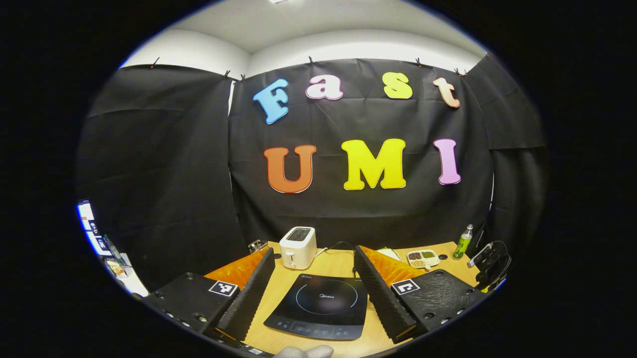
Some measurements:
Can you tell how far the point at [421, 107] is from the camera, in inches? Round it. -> About 28 in.
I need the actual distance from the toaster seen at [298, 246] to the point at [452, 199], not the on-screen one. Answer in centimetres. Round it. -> About 92 cm.
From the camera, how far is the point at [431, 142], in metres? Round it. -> About 0.74 m.
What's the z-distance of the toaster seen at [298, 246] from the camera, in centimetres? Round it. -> About 59 cm.
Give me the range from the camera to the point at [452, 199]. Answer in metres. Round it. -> About 0.70 m.
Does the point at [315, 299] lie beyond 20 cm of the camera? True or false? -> True.
